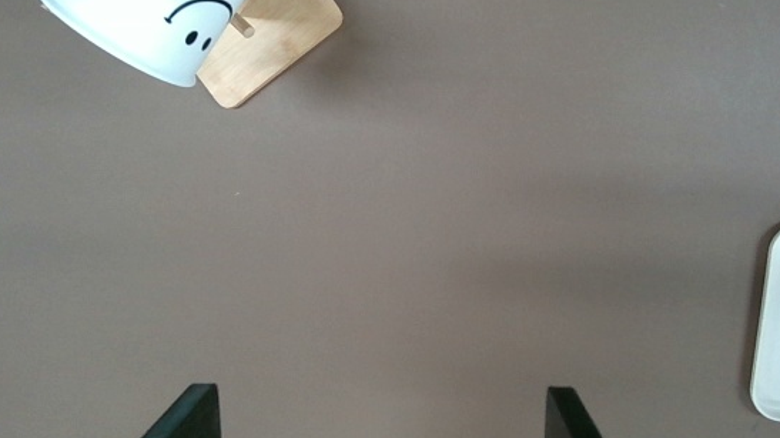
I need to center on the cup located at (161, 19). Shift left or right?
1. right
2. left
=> 2. left
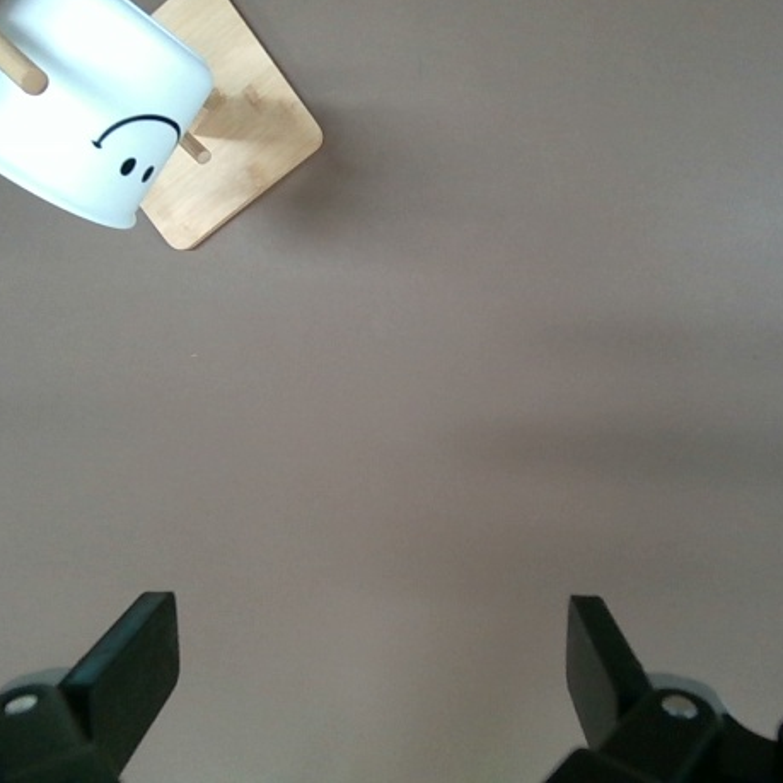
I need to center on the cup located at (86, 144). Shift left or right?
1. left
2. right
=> 1. left
